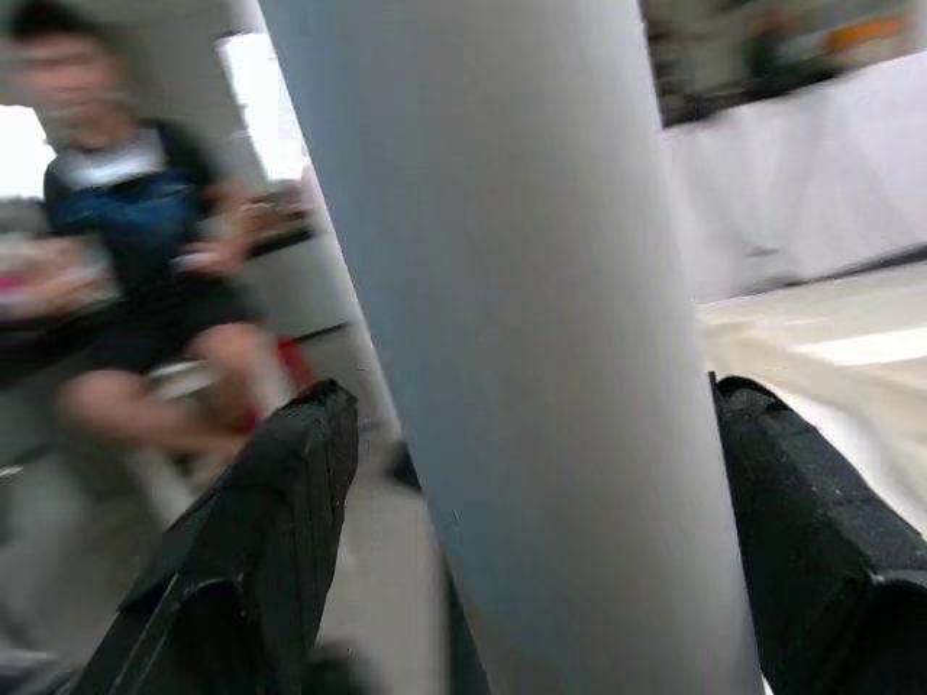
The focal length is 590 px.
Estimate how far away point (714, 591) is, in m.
0.066
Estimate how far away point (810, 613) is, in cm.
6.4
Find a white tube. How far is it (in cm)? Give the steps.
Position in the image: (507, 401)
Edges: (385, 370), (691, 314)
Apparent size = √((691 − 385)² + (370 − 314)²) = 311 px
Physical size ≈ 3.4 cm
Depth = focal length × physical size / apparent size = 590 × 3.4 / 311 = 6.5 cm
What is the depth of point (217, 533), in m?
0.065
